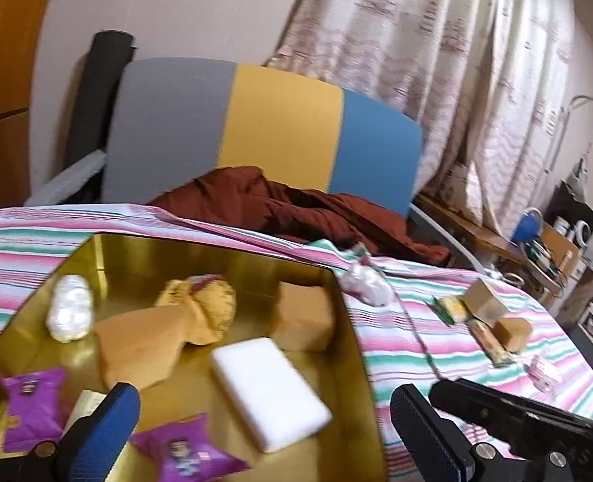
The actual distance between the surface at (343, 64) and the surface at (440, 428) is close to 1.292 meters.
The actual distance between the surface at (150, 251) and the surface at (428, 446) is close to 0.312 meters.
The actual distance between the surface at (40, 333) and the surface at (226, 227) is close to 0.322 meters.
